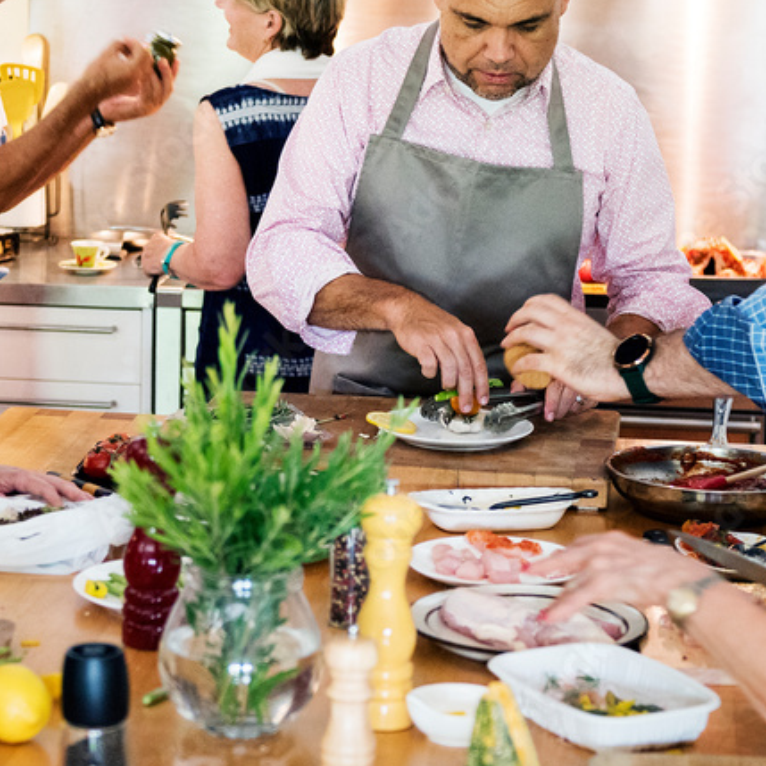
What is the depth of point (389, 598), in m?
1.657
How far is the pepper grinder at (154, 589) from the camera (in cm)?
180.2
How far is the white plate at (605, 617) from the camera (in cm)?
184.4
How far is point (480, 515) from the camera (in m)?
2.215
